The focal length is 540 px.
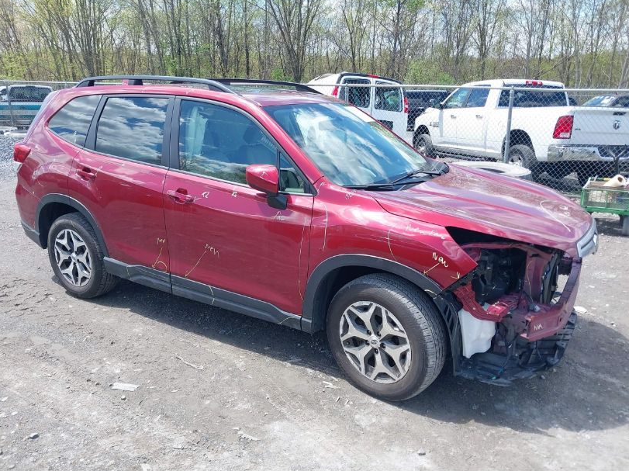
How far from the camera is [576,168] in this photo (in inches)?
377

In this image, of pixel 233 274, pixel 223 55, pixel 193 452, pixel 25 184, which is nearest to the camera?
pixel 193 452

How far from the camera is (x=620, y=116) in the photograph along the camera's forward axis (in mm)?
8732

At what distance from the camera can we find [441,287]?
3074 mm

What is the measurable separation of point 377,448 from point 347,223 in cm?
131

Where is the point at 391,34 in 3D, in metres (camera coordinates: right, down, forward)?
(4.10, -10.72, 28.84)

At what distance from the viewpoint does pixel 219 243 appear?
12.7 ft

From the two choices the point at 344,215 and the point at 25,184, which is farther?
the point at 25,184

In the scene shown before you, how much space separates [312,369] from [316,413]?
54 cm

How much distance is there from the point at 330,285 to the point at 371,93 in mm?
9548

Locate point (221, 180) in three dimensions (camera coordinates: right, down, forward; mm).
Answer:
(-667, -395, 3864)

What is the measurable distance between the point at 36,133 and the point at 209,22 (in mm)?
22676

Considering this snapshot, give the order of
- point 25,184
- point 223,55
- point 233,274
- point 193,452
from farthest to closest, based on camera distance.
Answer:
point 223,55, point 25,184, point 233,274, point 193,452

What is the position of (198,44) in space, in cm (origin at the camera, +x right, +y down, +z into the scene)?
(-557, -913, 2585)

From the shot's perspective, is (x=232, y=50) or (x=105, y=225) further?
(x=232, y=50)

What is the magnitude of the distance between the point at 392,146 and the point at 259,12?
23912 mm

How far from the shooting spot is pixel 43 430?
313cm

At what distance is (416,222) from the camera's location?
3159 millimetres

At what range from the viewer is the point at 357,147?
13.2 ft

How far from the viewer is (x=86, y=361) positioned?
3911 millimetres

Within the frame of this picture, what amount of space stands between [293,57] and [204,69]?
441 centimetres

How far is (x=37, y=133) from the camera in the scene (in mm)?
5000

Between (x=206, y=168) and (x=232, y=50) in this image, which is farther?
(x=232, y=50)
